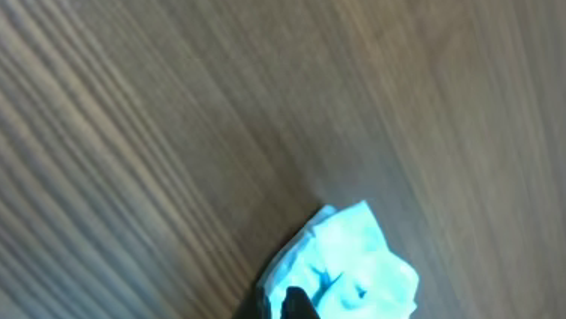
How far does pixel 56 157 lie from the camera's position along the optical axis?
0.204 metres

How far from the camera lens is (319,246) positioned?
291mm

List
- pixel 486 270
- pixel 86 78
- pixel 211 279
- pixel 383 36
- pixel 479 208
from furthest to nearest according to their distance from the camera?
pixel 486 270 > pixel 479 208 > pixel 383 36 > pixel 211 279 > pixel 86 78

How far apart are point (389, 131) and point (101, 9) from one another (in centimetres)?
18.9

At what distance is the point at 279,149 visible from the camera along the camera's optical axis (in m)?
0.268

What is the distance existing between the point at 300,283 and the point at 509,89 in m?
0.231

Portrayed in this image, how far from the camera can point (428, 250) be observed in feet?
1.209

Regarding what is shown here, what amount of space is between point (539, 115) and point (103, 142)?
1.189ft

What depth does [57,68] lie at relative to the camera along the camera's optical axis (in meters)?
0.195

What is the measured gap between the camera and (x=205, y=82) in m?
0.233

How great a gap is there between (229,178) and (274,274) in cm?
6.5

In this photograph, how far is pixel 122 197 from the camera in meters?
0.225

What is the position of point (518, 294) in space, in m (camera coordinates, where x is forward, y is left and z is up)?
(0.469, -0.224, -0.128)

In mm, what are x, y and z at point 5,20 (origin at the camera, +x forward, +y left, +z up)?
(181, 105, 53)

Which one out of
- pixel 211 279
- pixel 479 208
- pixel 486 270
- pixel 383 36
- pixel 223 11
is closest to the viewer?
pixel 223 11

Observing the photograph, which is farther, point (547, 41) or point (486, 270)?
point (486, 270)

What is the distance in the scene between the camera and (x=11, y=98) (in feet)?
0.620

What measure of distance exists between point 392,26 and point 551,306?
0.390 metres

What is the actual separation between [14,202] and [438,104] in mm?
263

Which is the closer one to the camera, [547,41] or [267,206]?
[267,206]

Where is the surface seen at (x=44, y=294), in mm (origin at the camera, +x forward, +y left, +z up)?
(215, 105, -59)

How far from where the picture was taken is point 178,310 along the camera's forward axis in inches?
10.09

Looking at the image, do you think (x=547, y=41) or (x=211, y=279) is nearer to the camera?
(x=211, y=279)
